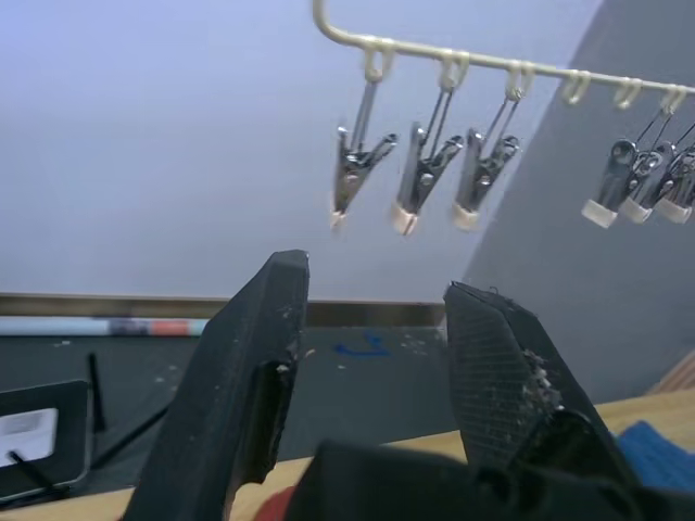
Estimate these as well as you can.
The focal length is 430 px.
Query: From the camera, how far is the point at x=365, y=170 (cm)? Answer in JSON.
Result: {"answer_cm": 23.6}
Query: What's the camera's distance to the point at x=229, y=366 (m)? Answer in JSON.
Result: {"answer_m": 0.060}
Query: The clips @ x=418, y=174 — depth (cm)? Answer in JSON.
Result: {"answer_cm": 22.7}
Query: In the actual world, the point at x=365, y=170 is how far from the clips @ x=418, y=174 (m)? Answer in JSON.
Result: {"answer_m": 0.029}
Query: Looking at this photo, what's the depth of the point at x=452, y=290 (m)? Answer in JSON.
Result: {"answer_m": 0.100}
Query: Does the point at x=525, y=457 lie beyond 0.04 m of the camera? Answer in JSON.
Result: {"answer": true}
